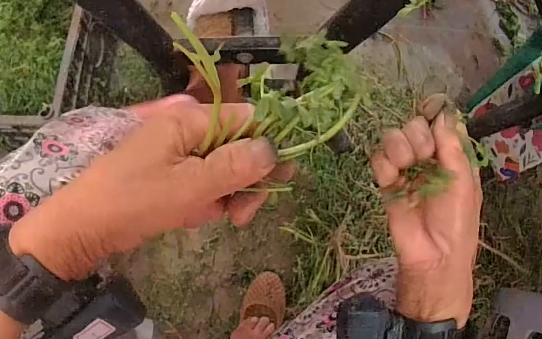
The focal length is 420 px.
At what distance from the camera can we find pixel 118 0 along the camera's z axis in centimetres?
39.5

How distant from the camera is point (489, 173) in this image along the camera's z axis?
0.979 metres

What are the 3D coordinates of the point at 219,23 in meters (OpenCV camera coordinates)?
(-0.067, -0.207, 0.572)

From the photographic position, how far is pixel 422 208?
0.895ft

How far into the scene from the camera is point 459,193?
10.07 inches

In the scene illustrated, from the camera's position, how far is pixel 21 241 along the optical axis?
0.176 m

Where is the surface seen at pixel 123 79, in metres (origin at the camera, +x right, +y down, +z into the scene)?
(-0.345, -0.214, 0.940)

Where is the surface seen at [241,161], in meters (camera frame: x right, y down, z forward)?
(-0.015, -0.004, 0.207)

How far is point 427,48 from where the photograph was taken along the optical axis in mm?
1085

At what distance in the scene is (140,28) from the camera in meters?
0.433

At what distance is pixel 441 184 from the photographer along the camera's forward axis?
261 millimetres

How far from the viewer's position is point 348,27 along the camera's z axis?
0.478 m
